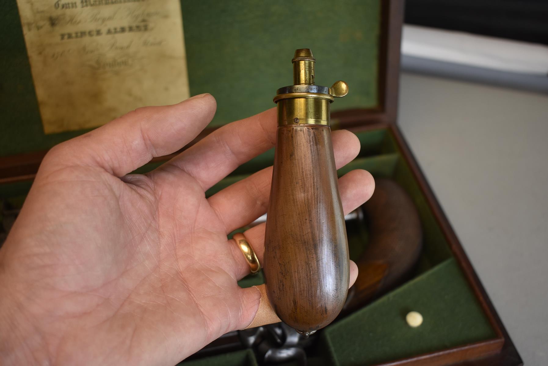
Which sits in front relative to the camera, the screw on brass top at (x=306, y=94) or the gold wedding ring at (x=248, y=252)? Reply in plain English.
Looks like the screw on brass top.
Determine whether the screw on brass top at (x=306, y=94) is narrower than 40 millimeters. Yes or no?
yes
